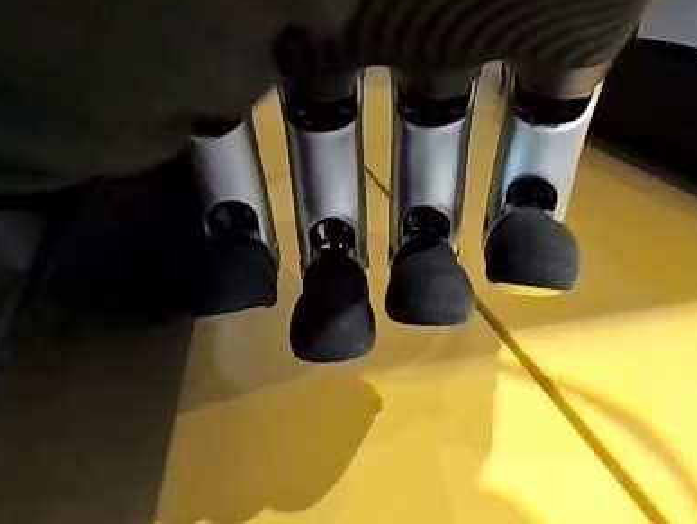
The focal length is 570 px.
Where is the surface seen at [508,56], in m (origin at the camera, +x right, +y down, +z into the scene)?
(0.020, -0.025, 0.072)

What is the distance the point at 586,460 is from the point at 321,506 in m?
0.065

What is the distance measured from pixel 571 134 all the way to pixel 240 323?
112 mm

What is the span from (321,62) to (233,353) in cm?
11.0

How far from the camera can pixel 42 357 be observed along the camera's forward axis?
0.143 metres

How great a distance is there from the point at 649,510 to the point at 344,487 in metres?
0.070

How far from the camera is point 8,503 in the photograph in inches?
4.17

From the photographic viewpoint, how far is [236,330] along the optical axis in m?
0.173

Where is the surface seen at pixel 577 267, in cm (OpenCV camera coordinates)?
(4.2, 0.1, 10.2)

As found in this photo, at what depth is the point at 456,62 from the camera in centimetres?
7.1

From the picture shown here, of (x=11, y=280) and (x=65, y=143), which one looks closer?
(x=65, y=143)

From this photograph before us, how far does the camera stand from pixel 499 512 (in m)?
0.120

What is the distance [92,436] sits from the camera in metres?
0.124

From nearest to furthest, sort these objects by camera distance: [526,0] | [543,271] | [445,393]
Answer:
1. [526,0]
2. [543,271]
3. [445,393]

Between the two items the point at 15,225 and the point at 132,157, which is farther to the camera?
the point at 15,225

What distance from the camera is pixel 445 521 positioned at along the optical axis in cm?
11.9

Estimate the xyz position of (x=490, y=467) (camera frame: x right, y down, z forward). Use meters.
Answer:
(0.034, 0.050, 0.131)

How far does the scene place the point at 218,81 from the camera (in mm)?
66

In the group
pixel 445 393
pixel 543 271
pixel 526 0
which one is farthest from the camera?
pixel 445 393

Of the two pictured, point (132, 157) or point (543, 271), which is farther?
point (543, 271)

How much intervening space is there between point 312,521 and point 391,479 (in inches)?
0.82

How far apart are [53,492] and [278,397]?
56mm

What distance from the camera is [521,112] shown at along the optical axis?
0.099 metres
